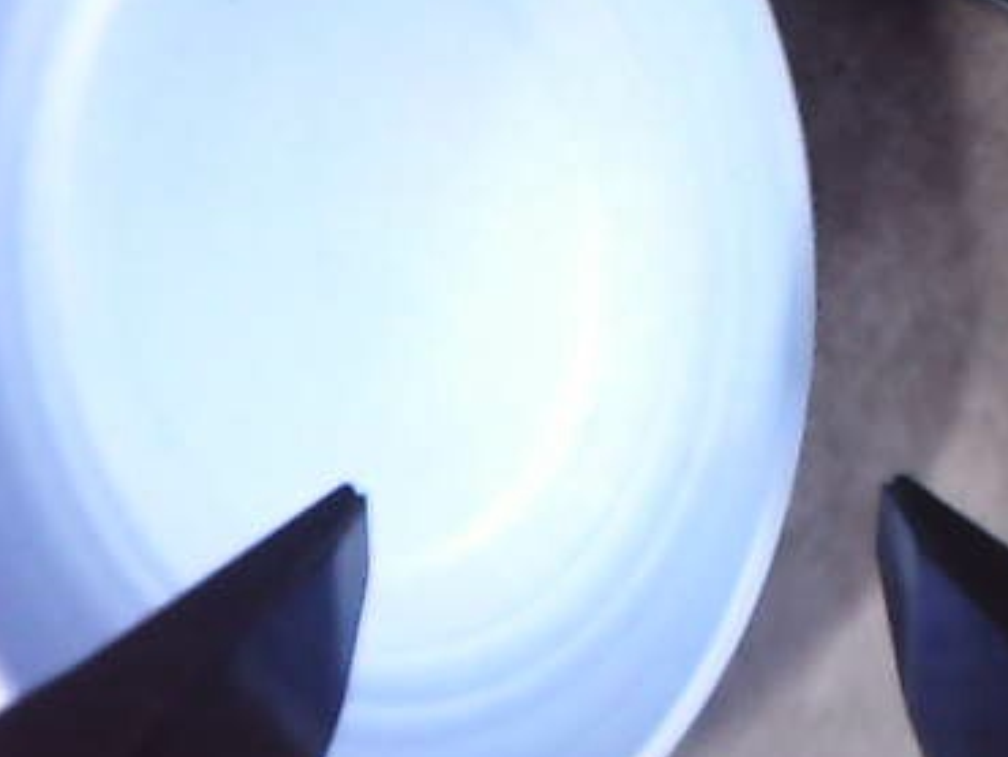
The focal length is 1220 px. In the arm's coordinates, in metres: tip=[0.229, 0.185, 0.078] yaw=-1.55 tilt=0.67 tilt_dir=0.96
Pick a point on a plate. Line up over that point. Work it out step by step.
Plate: pixel (341, 126)
Where the gripper would land: (771, 468)
Error right in the picture ≈ -0.089 m
Error up in the picture ≈ 0.046 m
Picture right, in the arm's axes = (cos(yaw), sin(yaw)) = (cos(-1.55), sin(-1.55)) = (0.021, -1.000)
Picture up, in the arm's axes = (-sin(yaw), cos(yaw)) = (1.000, 0.021)
Move = error right × picture right + error up × picture up = -0.089 × (0.021, -1.000) + 0.046 × (1.000, 0.021) = (0.044, 0.090) m
Target = tip + move = (0.229, 0.185) + (0.044, 0.090) = (0.273, 0.275) m
Distance to move = √(0.044² + 0.090²) = 0.100 m
Already lined up (within 0.02 m)? 0.100 ≥ 0.02, so no
